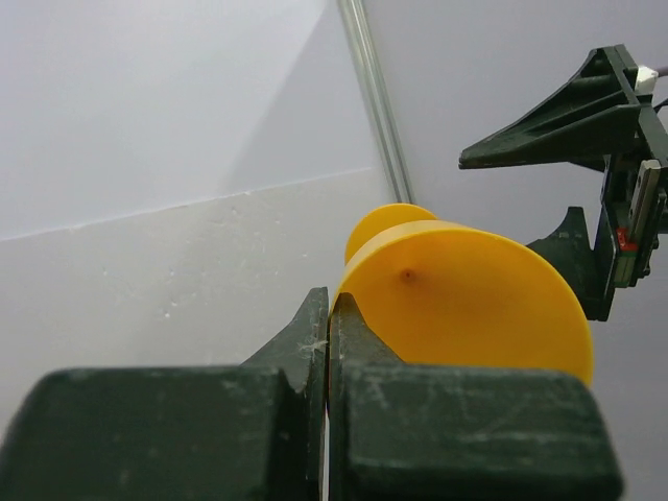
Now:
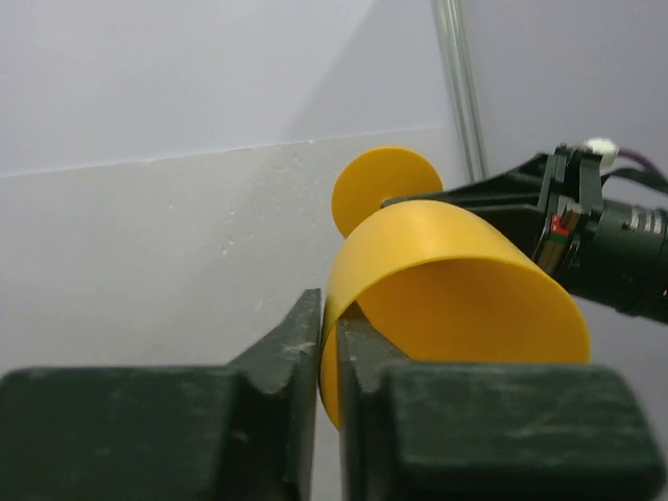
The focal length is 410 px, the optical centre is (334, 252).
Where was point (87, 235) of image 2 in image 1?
[8, 316]
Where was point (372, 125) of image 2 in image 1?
[306, 172]
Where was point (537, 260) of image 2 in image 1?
moved
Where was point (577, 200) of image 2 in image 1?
moved
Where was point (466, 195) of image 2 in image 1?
moved
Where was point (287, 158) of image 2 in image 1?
[225, 211]
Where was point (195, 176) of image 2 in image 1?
[130, 239]
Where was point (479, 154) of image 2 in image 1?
[408, 192]
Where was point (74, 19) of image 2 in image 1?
out of view
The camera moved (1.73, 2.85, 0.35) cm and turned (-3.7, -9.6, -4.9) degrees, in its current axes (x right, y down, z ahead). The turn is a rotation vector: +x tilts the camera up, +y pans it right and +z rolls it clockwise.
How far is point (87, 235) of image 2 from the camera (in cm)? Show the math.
In image 1: (8, 316)
Lens distortion: small
Without the rotation = (8, 316) rotated by (3.7, 9.6, 4.9) degrees = (107, 262)
Shift in y = 262 − 235 = 27 px
Pixels from centre = 262 − 252 = 10 px
Depth = (focal length × move down − pixels from centre × move ahead) ÷ shift = (410 × 2.85 − 10 × 0.35) ÷ 27 = (1168.5 − 3.5) ÷ 27 = 1165 ÷ 27 = 43.1 cm
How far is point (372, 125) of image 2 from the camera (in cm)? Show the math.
In image 1: (306, 172)
Lens distortion: small
Without the rotation = (306, 172) rotated by (3.7, 9.6, 4.9) degrees = (383, 145)
Shift in y = 145 − 125 = 20 px
Pixels from centre = 145 − 252 = -107 px
Depth = (focal length × move down − pixels from centre × move ahead) ÷ shift = (410 × 2.85 − (-107) × 0.35) ÷ 20 = (1168.5 − (-37.45)) ÷ 20 = 1205.95 ÷ 20 = 60.3 cm
